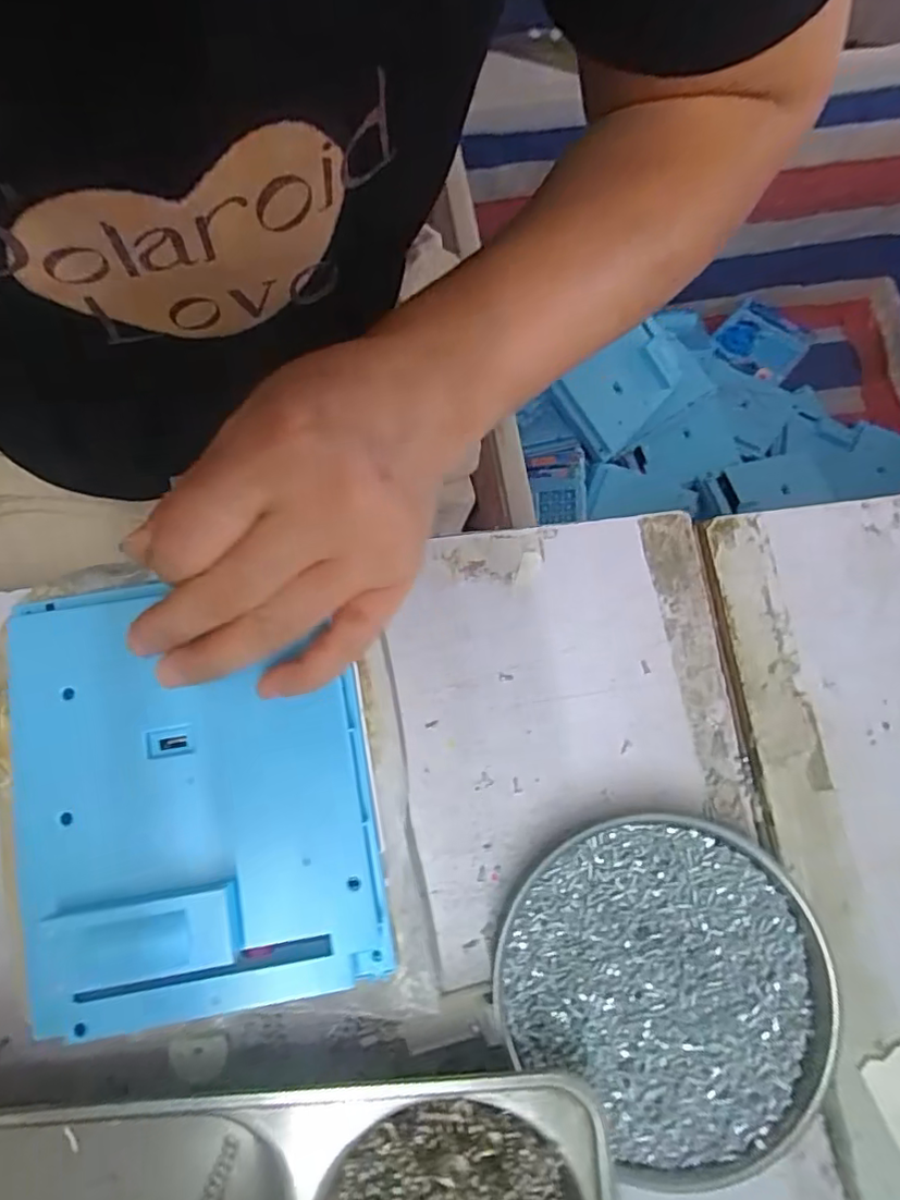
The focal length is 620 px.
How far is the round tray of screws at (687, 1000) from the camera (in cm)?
26.3
